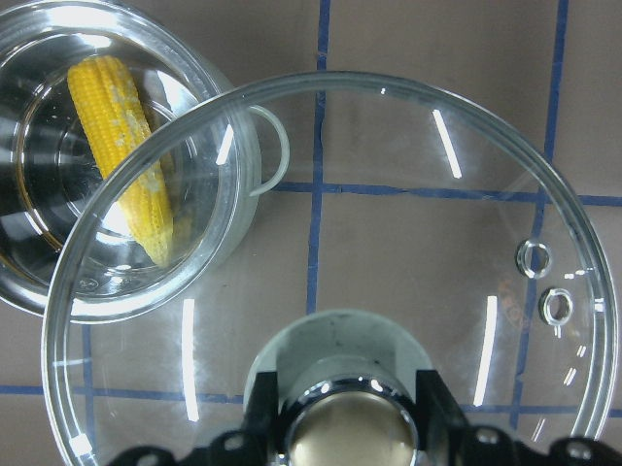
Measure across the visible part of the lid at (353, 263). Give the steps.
Actual size: about 23.3 cm
Edges: (55, 273), (602, 255)
Size in pixels = sqrt((602 - 55)^2 + (273 - 255)^2) = 547 px
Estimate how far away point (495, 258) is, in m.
0.477
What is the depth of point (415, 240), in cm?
47.3
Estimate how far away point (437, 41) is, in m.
0.445
